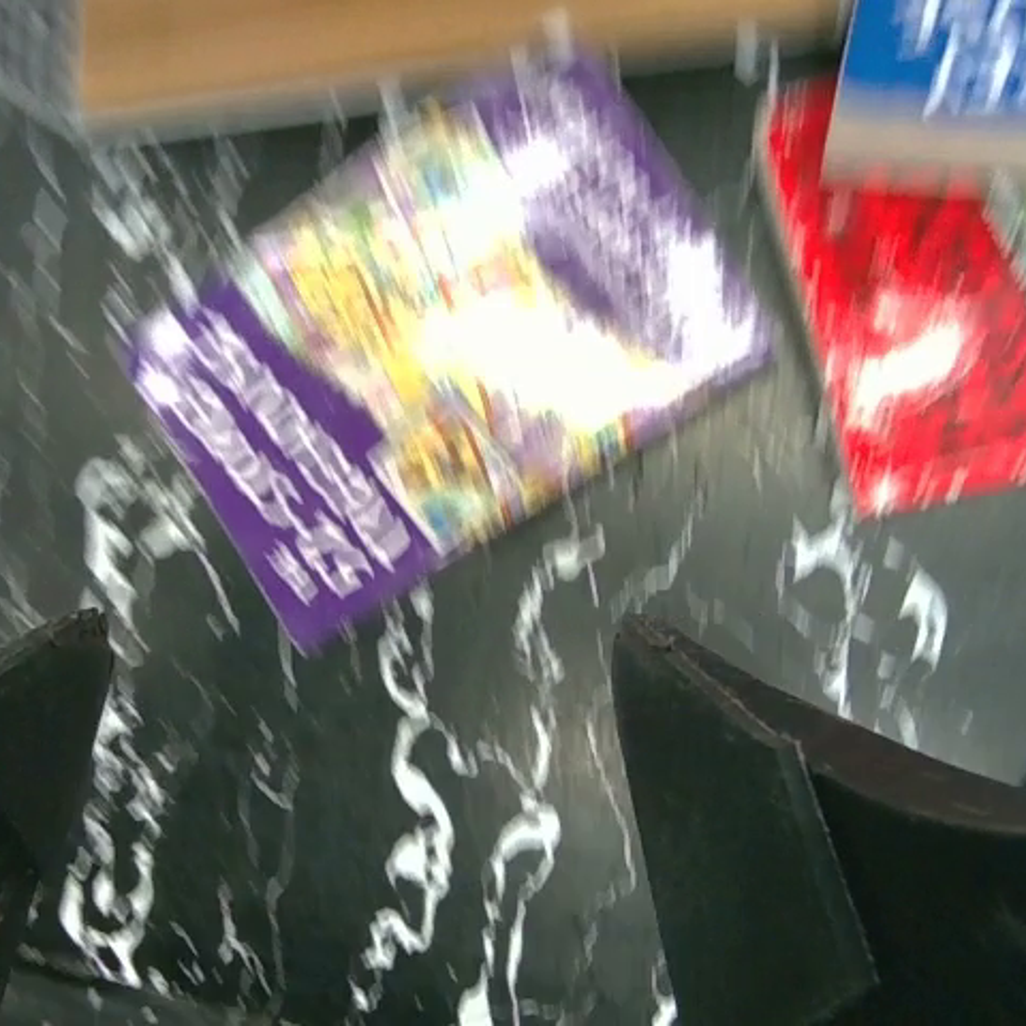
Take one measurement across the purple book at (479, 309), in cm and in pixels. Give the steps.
Real size ≈ 20.0 cm
Endpoints: (200, 485), (683, 182)
Apparent size = √((683 − 200)² + (485 − 182)²) = 570 px
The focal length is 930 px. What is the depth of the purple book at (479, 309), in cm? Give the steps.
Distance from the camera = focal length × real size / apparent size = 930 × 20.0 / 570 = 32.6 cm
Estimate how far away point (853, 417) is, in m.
0.29
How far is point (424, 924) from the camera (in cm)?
35.1
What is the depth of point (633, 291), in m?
0.31
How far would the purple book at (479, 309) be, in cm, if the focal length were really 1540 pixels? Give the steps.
Distance from the camera = focal length × real size / apparent size = 1540 × 20.0 / 570 = 54.0 cm
